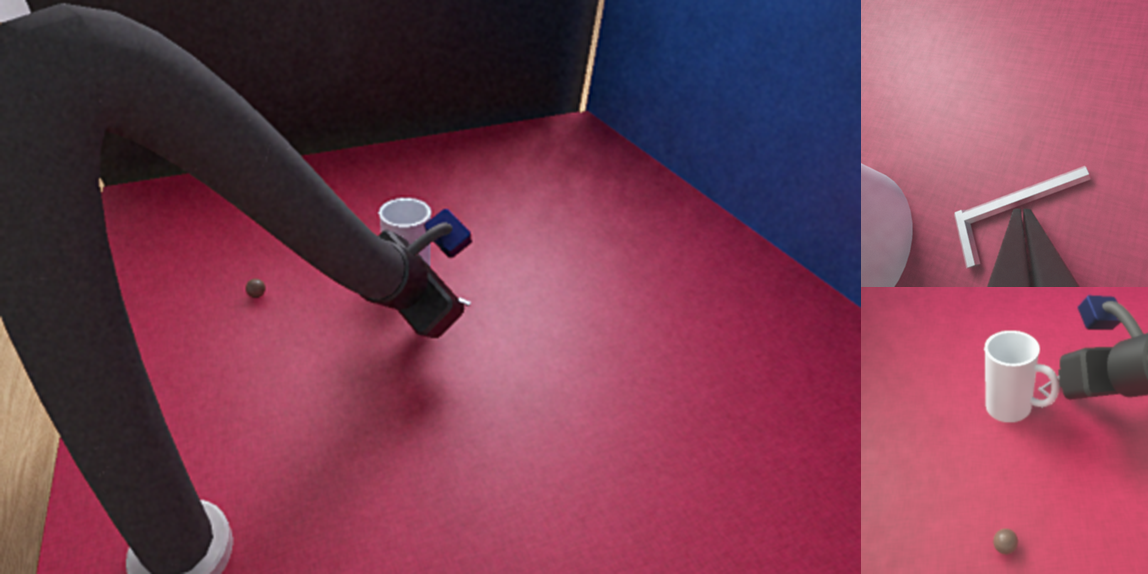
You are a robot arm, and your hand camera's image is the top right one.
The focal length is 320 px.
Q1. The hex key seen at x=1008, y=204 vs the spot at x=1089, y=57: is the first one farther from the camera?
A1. No

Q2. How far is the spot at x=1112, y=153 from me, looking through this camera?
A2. 133 millimetres

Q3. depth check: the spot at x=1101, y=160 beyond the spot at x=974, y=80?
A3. No

